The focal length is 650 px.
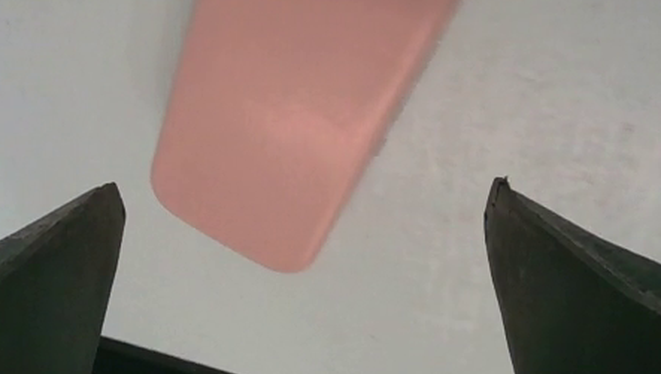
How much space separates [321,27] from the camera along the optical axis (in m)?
0.182

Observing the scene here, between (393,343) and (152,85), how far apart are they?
148 mm

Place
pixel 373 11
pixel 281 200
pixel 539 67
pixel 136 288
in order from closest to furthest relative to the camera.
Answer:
pixel 373 11
pixel 539 67
pixel 281 200
pixel 136 288

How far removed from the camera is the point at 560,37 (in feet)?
0.633

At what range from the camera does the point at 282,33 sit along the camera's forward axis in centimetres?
18.7

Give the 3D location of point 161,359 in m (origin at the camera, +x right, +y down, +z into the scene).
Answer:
(-0.092, 0.093, 0.353)

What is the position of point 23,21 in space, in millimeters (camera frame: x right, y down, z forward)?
(-127, -68, 256)

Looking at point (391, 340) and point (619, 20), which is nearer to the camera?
point (619, 20)

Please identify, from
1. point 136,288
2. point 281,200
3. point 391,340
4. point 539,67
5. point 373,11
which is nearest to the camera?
point 373,11

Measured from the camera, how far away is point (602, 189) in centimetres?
21.5

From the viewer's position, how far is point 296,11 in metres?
0.182

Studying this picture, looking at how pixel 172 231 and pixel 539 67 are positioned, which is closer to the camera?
pixel 539 67

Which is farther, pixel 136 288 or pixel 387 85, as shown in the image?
pixel 136 288

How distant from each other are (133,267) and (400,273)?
13.4cm

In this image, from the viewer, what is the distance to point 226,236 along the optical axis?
23.7 centimetres

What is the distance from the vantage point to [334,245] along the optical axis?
26.5 centimetres

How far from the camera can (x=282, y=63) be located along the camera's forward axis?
19.2 cm

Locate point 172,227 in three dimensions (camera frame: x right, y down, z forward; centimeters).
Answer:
(-7.2, 1.8, 29.0)

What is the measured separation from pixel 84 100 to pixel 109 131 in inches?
0.66

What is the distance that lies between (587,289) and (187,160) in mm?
156

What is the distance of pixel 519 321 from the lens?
0.129 m

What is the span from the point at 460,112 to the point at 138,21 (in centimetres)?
12.5

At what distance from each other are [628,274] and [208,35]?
0.464 ft
